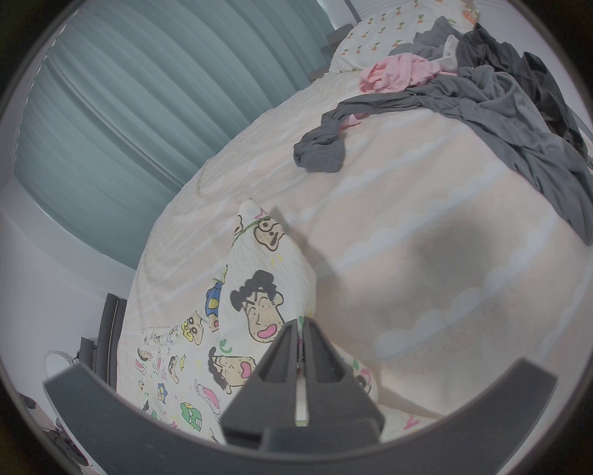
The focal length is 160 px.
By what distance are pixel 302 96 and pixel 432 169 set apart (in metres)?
0.711

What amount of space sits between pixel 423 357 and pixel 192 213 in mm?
568

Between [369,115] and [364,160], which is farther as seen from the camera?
[369,115]

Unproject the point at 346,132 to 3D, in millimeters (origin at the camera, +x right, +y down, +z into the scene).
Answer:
(87, -181, 237)

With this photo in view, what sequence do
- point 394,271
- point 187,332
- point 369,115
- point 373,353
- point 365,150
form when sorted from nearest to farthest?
point 373,353 → point 394,271 → point 187,332 → point 365,150 → point 369,115

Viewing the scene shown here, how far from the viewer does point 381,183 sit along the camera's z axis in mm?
156

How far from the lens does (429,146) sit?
0.142 m

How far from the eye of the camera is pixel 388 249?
0.121 m

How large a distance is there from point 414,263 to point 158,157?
1.579 metres

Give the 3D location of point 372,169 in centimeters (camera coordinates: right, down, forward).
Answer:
(9.2, -8.1, 17.0)

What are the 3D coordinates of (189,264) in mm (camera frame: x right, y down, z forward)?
(-227, 57, 299)

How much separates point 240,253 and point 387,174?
17.6 cm

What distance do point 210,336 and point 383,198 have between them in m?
0.229

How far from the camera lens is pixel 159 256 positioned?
491 millimetres

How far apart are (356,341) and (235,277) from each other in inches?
4.55

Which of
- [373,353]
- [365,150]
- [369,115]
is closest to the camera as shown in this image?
[373,353]

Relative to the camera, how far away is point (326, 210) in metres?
0.177

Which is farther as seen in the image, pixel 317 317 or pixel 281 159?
pixel 281 159

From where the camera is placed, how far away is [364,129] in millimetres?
217

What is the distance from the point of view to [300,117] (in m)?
0.380

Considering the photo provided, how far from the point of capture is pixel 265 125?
566mm

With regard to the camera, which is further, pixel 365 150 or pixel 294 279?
pixel 365 150

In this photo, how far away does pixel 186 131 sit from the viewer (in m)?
0.892
